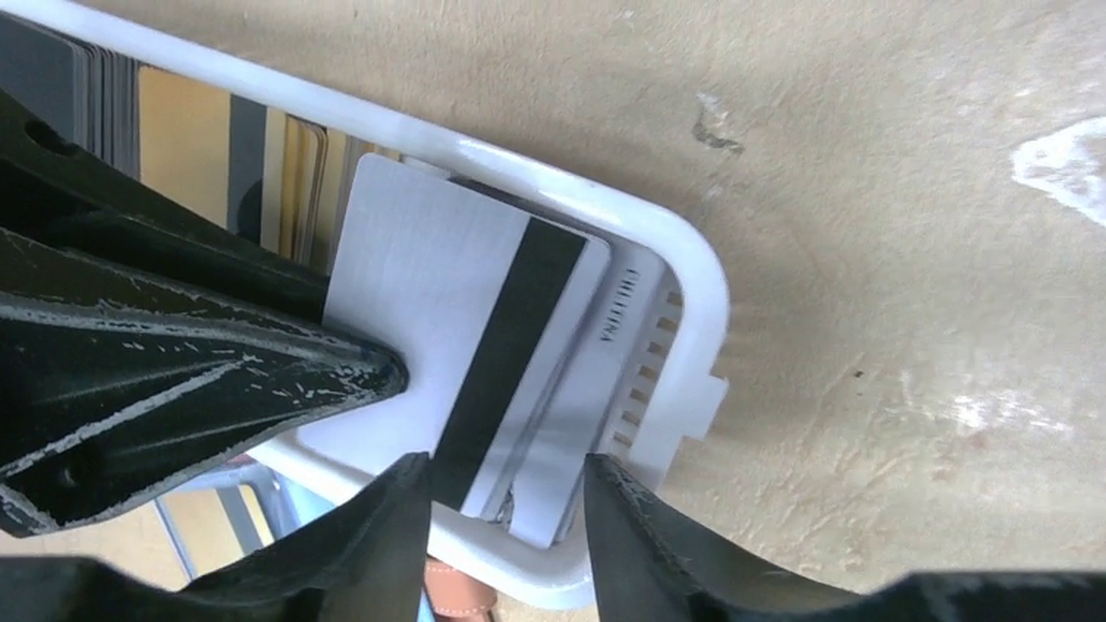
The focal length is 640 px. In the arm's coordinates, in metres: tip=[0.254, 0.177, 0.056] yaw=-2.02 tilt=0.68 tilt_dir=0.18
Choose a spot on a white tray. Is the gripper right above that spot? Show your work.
White tray: pixel (669, 402)
Spot straight below the gripper: (527, 454)
Offset right in the image ≈ 0.034 m
Offset up in the image ≈ 0.021 m
Image right, in the arm's axes = (cos(yaw), sin(yaw)) = (cos(-2.02), sin(-2.02)) = (-0.434, -0.901)
Image up, in the arm's axes = (-sin(yaw), cos(yaw)) = (0.901, -0.434)
Move = offset right × image right + offset up × image up = 0.034 × (-0.434, -0.901) + 0.021 × (0.901, -0.434) = (0.004, -0.040) m
Goal = tip + move = (0.254, 0.177) + (0.004, -0.040) = (0.258, 0.137) m
Distance to move = √(0.004² + (-0.040)²) = 0.040 m
Lined up (within 0.02 m)? 0.040 ≥ 0.02, so no
